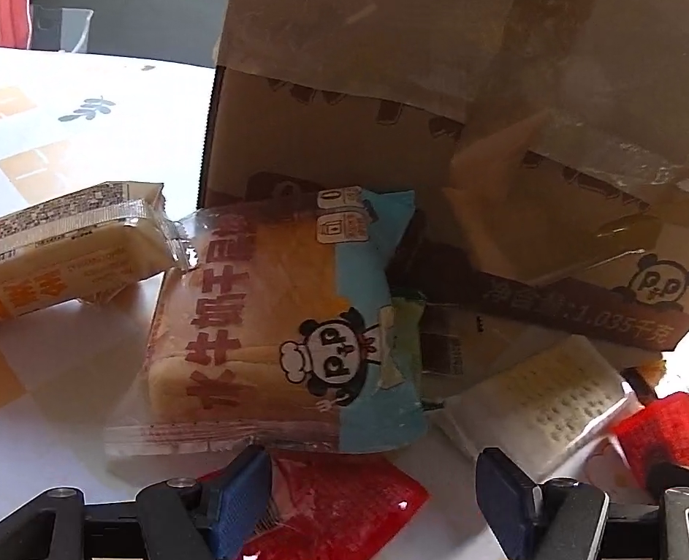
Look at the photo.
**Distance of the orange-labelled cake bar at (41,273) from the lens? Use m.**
About 0.180 meters.

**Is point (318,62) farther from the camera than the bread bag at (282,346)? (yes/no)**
Yes

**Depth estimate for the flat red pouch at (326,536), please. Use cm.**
About 16.5 centimeters from the camera.

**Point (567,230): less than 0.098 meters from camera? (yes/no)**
No

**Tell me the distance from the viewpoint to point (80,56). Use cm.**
The camera is 40.9 centimeters from point (80,56).

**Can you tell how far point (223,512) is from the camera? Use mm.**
96 millimeters, roughly.

